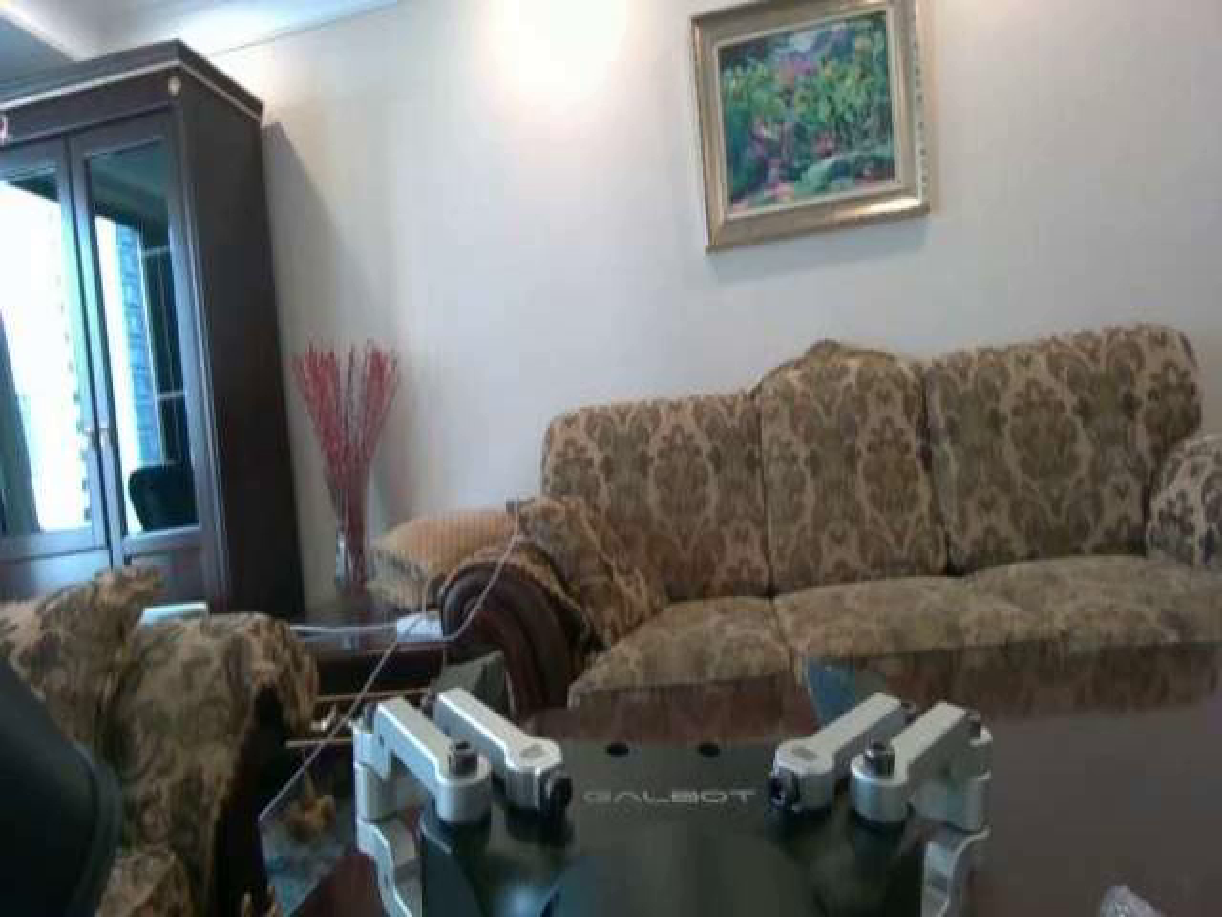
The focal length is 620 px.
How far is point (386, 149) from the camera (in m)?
2.506
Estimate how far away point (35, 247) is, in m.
2.315
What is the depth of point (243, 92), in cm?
245.7
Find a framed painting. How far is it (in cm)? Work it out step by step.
Pixel: (808, 85)
Endpoints: (699, 127), (921, 111)
Apparent span = sqrt((921 - 699)^2 + (127 - 111)^2) = 223 px
True span: about 78.2 cm
Depth = focal length * true span / apparent span = 620 * 78.2 / 223 = 217.4 cm
